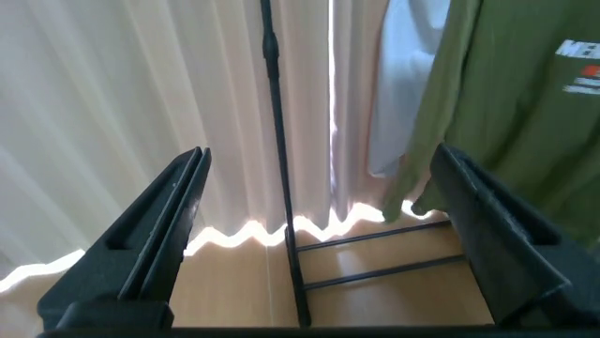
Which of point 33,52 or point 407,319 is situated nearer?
point 33,52

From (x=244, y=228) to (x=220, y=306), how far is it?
0.321 metres

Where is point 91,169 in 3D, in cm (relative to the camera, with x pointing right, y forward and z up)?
(-66.4, 98.8, 0.3)

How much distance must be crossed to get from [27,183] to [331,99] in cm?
101.6

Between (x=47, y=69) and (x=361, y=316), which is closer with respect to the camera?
(x=47, y=69)

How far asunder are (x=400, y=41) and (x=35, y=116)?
1014 mm

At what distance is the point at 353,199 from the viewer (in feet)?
4.166

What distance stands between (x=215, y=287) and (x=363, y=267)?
572 millimetres

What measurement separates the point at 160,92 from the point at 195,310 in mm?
767

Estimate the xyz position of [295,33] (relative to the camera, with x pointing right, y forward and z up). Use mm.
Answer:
(0, 821, 370)

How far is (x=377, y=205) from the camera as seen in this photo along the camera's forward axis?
130.8cm

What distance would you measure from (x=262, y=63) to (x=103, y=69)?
41.0 centimetres

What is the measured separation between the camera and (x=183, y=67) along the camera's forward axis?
0.796 m

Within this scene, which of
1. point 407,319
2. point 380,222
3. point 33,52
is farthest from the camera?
point 380,222

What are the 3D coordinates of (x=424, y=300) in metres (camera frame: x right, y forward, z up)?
(0.445, 1.049, -0.452)

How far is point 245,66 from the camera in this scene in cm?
83.7

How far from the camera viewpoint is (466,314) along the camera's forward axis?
100.9cm

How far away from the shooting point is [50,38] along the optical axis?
72.6 cm

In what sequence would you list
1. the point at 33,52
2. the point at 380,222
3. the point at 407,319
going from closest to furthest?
the point at 33,52 < the point at 407,319 < the point at 380,222

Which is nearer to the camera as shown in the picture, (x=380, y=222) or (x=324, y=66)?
(x=324, y=66)

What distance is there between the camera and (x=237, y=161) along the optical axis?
1.081 metres

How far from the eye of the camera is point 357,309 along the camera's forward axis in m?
1.045

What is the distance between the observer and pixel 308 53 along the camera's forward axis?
84.7 cm
